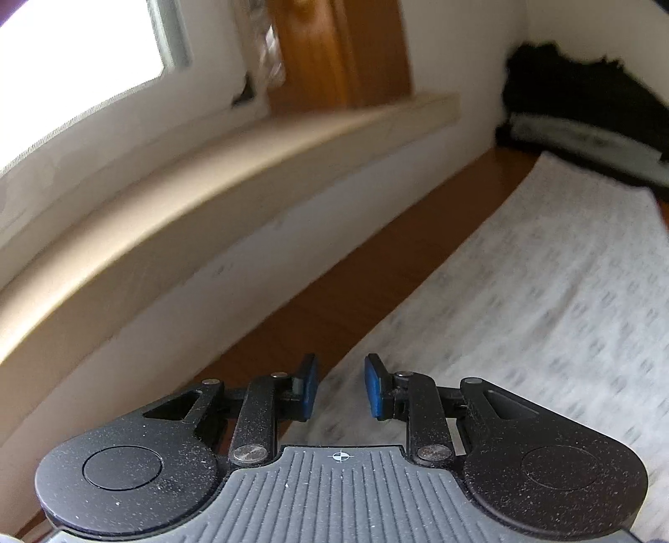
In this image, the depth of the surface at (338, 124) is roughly 17.4 cm.
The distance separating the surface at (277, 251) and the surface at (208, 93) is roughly 15.3 cm.
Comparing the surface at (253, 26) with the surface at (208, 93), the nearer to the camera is the surface at (253, 26).
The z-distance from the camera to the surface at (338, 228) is 24.2 cm.
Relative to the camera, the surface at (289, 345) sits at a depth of 19.7 cm.
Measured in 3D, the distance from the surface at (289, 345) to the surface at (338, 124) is 14.3 cm.
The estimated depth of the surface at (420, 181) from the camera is 30.5 cm.
